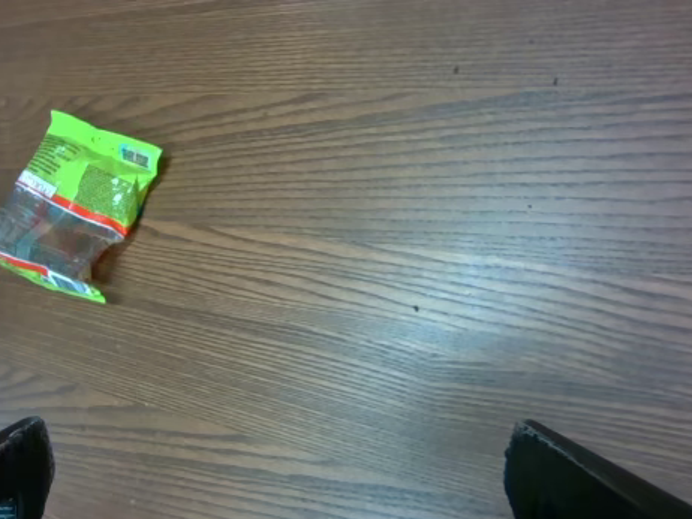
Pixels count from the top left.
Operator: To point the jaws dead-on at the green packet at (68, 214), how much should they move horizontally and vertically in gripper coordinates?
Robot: left by 19 cm and down by 7 cm
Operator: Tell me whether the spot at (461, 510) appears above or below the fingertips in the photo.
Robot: below
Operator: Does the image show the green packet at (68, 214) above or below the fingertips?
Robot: above
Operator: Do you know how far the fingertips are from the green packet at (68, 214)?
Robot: ~41 cm
